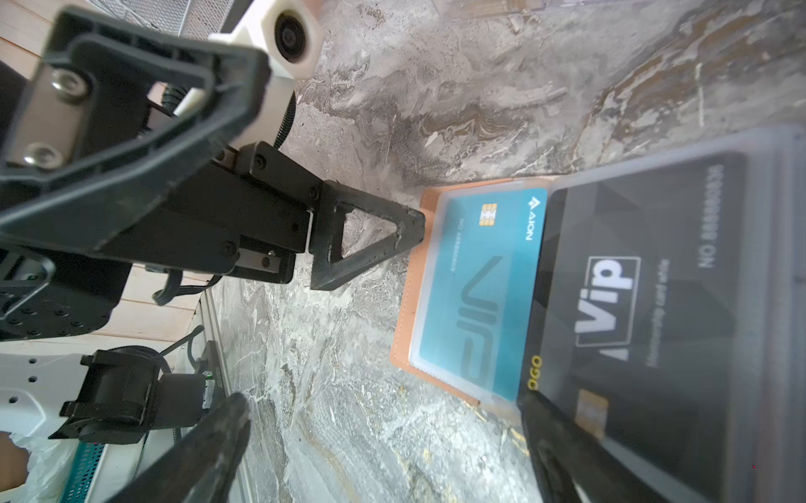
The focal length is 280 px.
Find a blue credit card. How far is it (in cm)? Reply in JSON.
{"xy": [485, 269], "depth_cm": 13.4}
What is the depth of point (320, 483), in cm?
19.8
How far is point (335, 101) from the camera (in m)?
0.376
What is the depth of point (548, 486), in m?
0.083
